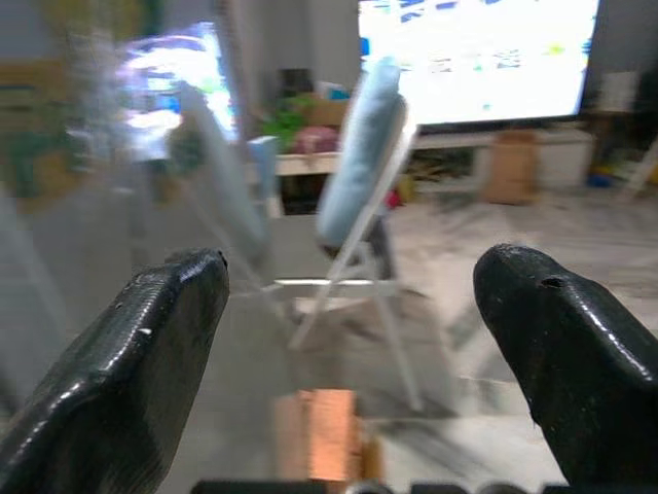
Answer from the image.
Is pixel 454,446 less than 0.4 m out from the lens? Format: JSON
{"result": false}
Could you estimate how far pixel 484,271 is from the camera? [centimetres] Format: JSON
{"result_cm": 10}
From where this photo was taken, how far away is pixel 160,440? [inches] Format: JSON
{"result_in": 3}
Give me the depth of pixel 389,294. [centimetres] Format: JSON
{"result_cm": 95}
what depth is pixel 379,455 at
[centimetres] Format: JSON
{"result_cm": 96}
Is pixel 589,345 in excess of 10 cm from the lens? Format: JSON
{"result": false}
